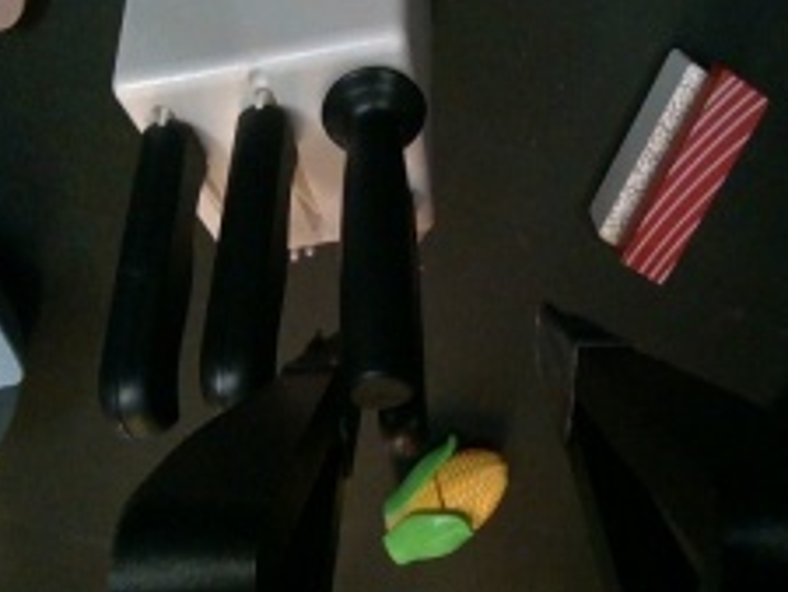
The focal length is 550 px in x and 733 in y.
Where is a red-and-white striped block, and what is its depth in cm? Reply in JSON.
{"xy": [733, 110], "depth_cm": 22.8}
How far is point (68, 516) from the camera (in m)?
0.38
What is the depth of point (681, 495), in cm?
8.4
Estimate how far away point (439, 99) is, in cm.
26.0
